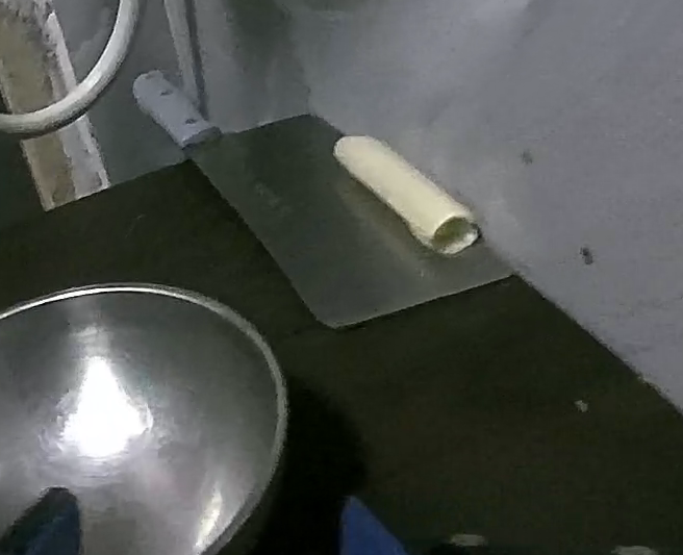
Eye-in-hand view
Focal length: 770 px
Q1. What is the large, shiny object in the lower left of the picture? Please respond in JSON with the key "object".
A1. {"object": "metal bowl"}

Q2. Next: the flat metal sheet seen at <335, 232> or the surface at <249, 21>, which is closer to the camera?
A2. The flat metal sheet seen at <335, 232>.

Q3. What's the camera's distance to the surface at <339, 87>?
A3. 378 millimetres.

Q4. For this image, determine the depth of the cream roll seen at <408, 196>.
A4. 316 millimetres.

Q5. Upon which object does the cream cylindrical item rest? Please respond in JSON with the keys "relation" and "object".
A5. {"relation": "on", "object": "flat metal blade"}

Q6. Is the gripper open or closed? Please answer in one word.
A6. Open

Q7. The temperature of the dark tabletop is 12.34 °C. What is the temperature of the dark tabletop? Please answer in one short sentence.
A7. The temperature of the dark tabletop is 12.34 °C.

